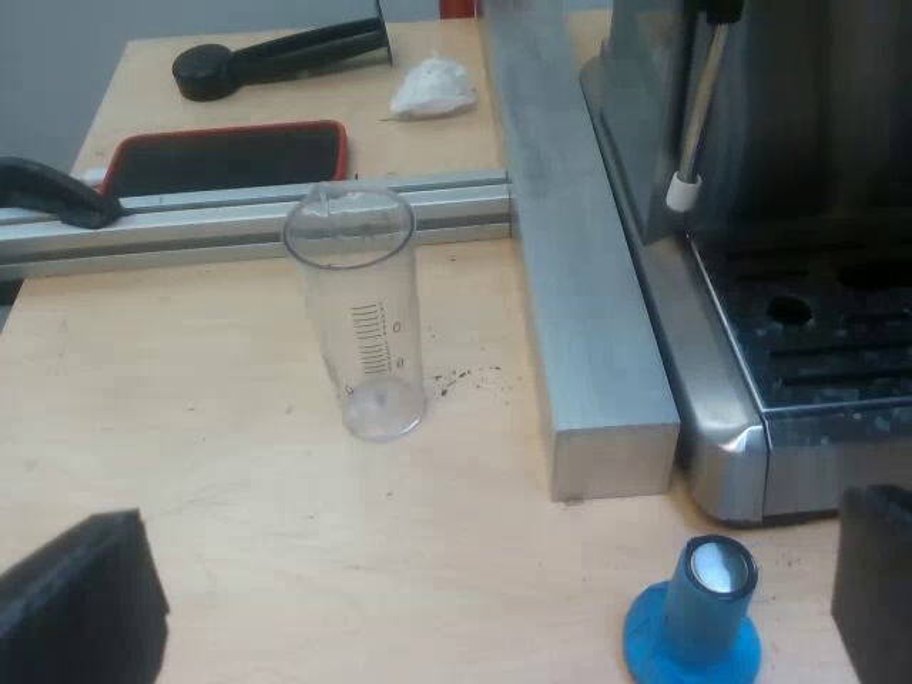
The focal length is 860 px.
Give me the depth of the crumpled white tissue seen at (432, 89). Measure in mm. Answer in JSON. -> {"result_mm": 587}
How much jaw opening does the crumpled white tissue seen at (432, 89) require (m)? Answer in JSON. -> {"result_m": 0.051}
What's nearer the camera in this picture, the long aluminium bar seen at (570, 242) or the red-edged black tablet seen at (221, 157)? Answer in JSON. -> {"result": "long aluminium bar"}
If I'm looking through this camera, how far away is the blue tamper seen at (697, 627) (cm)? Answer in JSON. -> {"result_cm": 29.3}
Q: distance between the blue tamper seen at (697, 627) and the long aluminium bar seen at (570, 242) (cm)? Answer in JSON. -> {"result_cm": 19.9}
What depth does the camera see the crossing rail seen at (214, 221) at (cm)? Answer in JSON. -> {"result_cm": 48.6}
